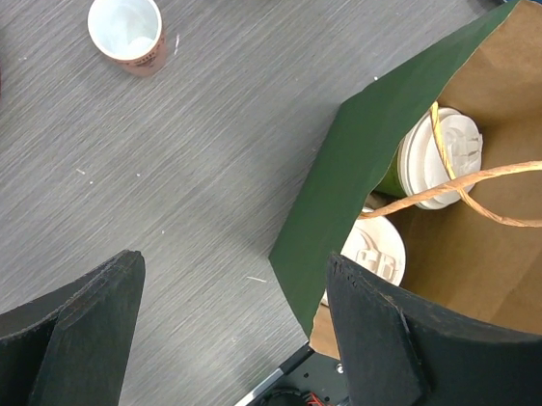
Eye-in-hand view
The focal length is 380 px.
**Question:** How far the fingers are from the green paper bag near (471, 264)? (Unit: inches) Say it as you would aloud.
**Answer:** Nine inches

**Question:** Are you pointing at the red-and-white cup closely enough that the miss is under 2 inches?
**Answer:** No

**Question:** Forward gap along the gripper's pointing direction between gripper tips and the red-and-white cup? (Unit: inches) Say it as you would aloud.
**Answer:** Thirteen inches

